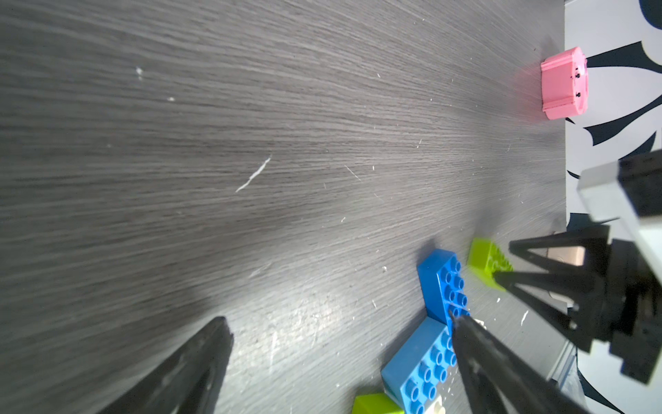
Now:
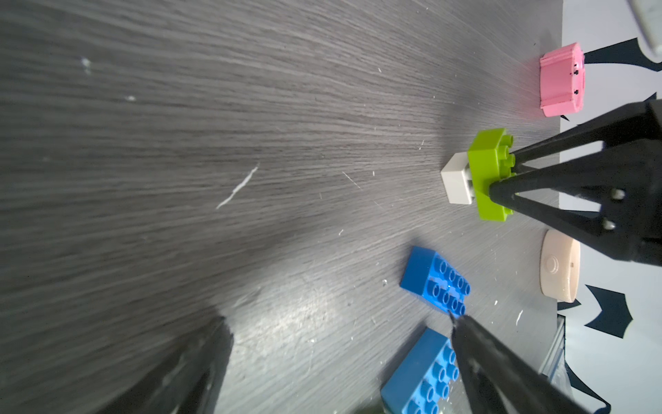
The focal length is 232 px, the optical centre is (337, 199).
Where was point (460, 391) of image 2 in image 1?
[458, 382]
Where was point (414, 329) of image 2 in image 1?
[413, 317]
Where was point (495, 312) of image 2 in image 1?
[498, 309]
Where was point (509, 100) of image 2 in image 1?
[508, 103]
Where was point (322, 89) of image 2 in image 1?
[327, 92]
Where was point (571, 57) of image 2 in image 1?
[571, 61]
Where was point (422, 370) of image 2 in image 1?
[420, 353]
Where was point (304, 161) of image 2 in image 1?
[310, 155]
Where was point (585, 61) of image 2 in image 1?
[589, 65]
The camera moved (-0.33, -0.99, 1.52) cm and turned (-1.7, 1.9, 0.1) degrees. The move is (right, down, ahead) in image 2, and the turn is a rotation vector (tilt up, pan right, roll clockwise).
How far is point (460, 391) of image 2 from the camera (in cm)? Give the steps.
In image 1: (458, 382)
Lens distortion: small, but non-square pixels can throw off triangulation
Depth by eye ~ 23.5 cm
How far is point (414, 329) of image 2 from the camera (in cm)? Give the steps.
In image 1: (413, 317)
Lens distortion: small, but non-square pixels can throw off triangulation
Depth by eye ~ 18.1 cm
